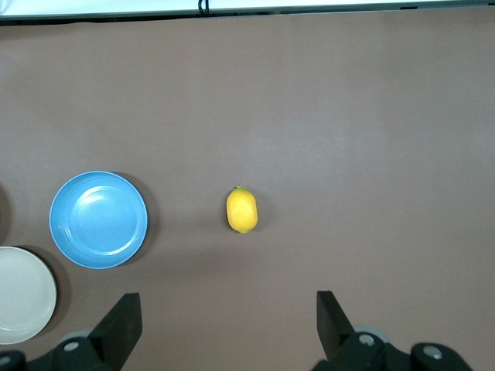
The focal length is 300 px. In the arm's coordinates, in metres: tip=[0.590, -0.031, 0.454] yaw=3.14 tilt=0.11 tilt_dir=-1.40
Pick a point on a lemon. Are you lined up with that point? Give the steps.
Lemon: at (241, 209)
Spot straight below the gripper: (245, 216)
Error right in the image ≈ -0.007 m
Error up in the image ≈ 0.014 m
Image right, in the arm's axes = (cos(yaw), sin(yaw)) = (cos(3.14), sin(3.14)) = (-1.000, 0.002)
Image up, in the arm's axes = (-sin(yaw), cos(yaw)) = (-0.002, -1.000)
Move = error right × image right + error up × image up = -0.007 × (-1.000, 0.002) + 0.014 × (-0.002, -1.000) = (0.007, -0.014) m
New position = tip + move = (0.590, -0.031) + (0.007, -0.014) = (0.597, -0.045) m
Distance to move = √(0.007² + (-0.014)²) = 0.016 m
Lined up (within 0.02 m)? 0.016 < 0.02, so yes
